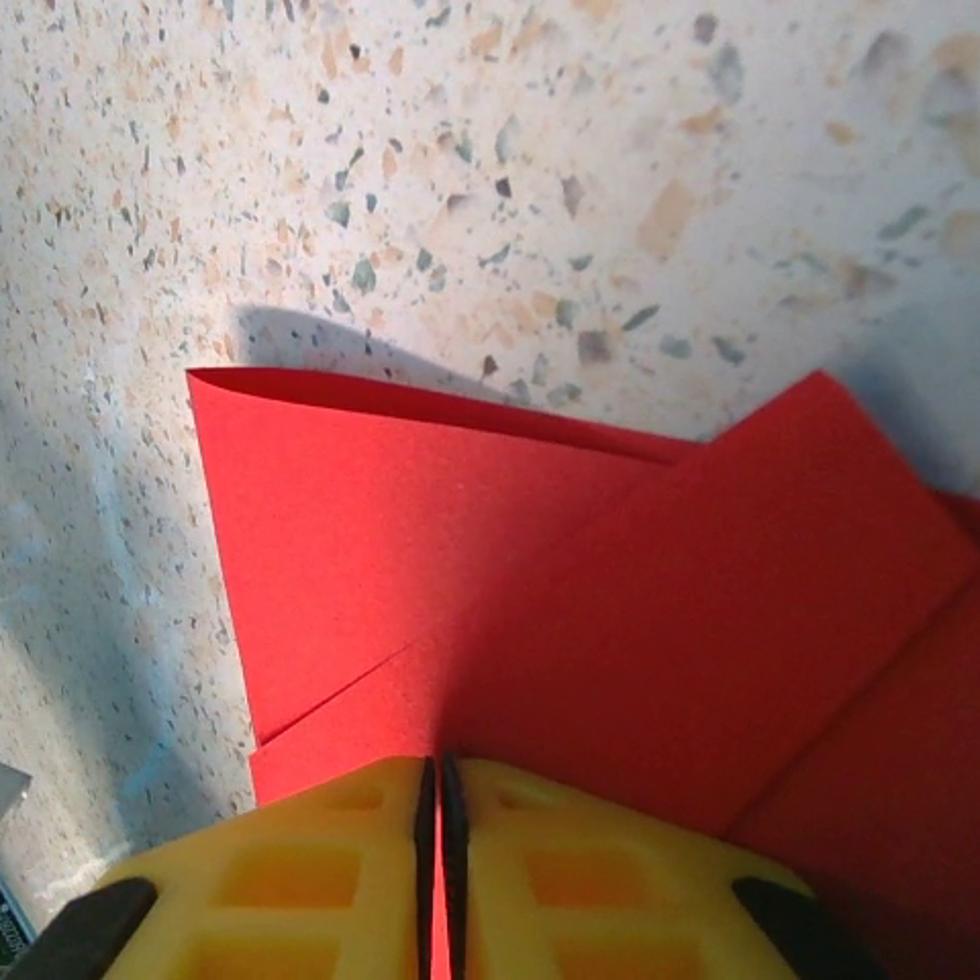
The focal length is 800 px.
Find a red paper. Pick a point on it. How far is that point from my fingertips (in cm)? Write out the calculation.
Where the fingertips would meet: pixel (441, 795), depth ≈ 9.3 cm
Red paper: pixel (660, 662), depth ≈ 6.7 cm
Forward = object depth − fingertip depth = 6.7 − 9.3 = -2.6 cm
Right of the fingertips ≈ 1.8 cm
Down from the fingertips ≈ -2.1 cm
Distance = √(forward² + right² + down²) = √((-2.6)² + 1.8² + (-2.1)²) = 3.8 cm
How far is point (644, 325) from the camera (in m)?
0.062
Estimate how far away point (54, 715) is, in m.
0.228
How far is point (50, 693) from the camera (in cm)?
22.5
